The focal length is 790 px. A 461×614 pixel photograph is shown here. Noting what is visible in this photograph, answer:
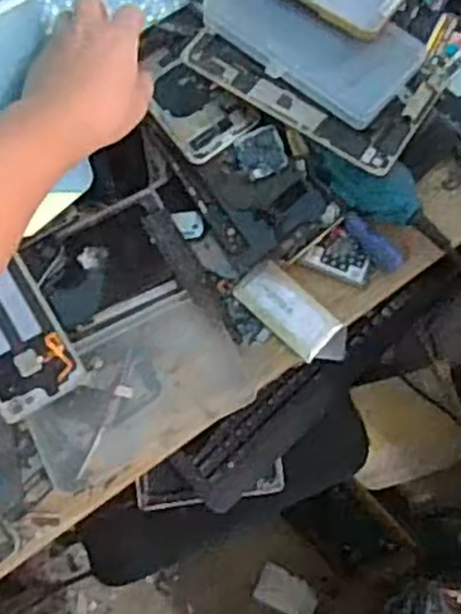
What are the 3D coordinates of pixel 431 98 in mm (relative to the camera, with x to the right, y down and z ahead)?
(175, -181, 668)

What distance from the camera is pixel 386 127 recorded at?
25.32 inches

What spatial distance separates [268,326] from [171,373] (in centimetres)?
9.0

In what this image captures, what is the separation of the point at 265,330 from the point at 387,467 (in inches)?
26.55

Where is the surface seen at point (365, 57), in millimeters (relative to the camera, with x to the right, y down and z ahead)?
(112, -207, 636)

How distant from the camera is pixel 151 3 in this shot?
2.252ft

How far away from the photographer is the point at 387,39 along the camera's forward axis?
643 millimetres

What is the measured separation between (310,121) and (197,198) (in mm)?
115

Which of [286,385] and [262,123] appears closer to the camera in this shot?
[262,123]

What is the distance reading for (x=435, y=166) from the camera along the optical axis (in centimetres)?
67.7

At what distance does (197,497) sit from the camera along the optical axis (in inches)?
38.69

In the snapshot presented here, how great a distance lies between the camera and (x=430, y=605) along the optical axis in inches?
38.85

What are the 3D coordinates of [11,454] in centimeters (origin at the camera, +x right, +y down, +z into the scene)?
(-17.4, 11.7, 65.3)

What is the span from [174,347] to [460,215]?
273 mm

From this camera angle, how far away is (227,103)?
67.7cm

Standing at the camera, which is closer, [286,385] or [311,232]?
[311,232]

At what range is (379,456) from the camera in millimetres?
1256

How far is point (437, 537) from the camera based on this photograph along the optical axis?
127.2 centimetres

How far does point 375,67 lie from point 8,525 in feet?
1.546

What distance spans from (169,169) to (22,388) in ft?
0.721
